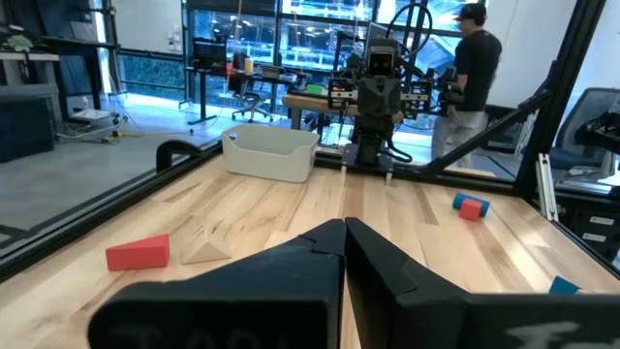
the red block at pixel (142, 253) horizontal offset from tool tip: Left: 20.0 centimetres
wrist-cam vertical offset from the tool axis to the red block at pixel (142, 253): Down: 14.2 centimetres
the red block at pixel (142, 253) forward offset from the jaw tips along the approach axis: 20.0 centimetres
